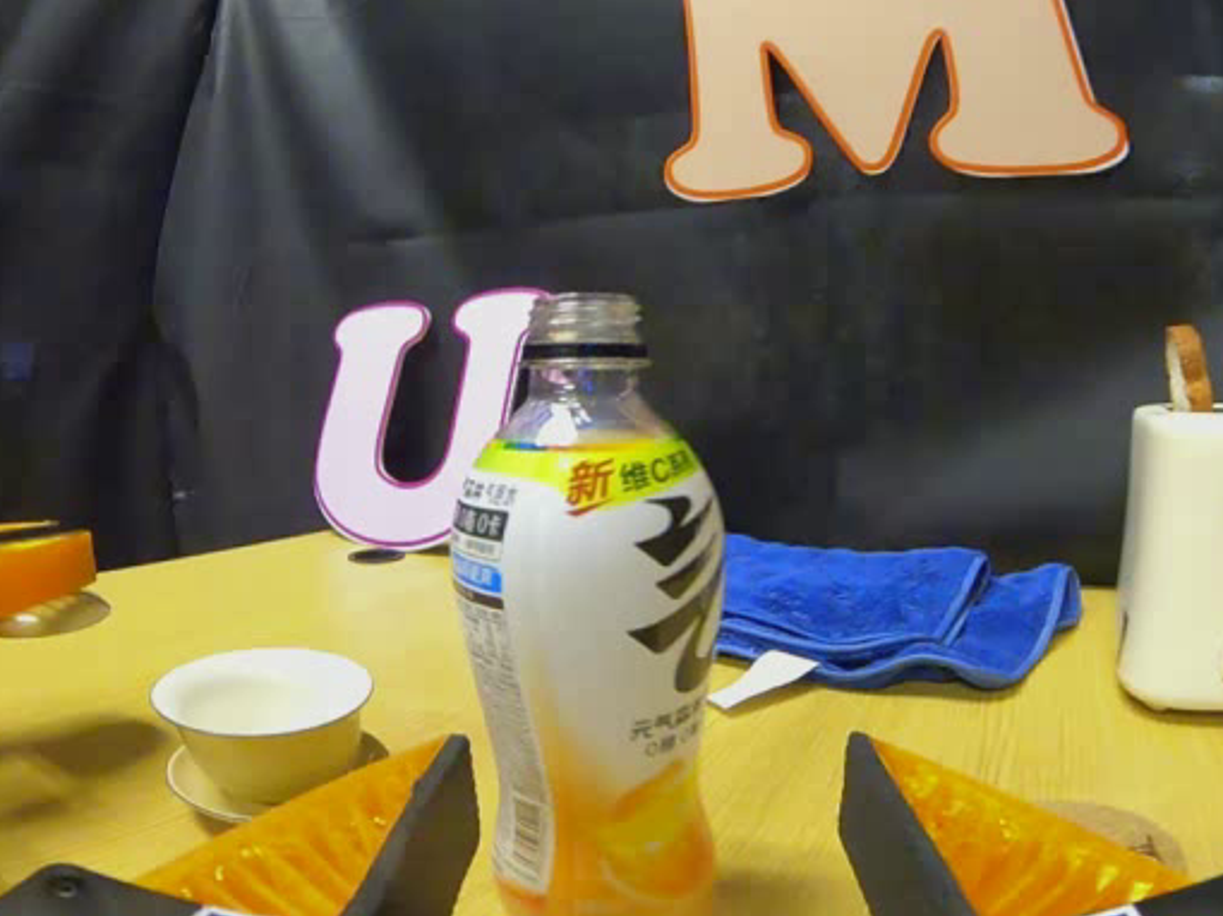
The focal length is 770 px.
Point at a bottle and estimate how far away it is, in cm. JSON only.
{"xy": [583, 535], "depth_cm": 16.3}
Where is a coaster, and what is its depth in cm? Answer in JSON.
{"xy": [200, 792], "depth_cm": 23.3}
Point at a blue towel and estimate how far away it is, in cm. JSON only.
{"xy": [828, 595], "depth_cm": 56.7}
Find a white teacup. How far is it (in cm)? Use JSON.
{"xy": [262, 708], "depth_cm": 27.4}
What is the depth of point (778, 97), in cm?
64.5
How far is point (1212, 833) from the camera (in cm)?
22.1
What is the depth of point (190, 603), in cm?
58.0
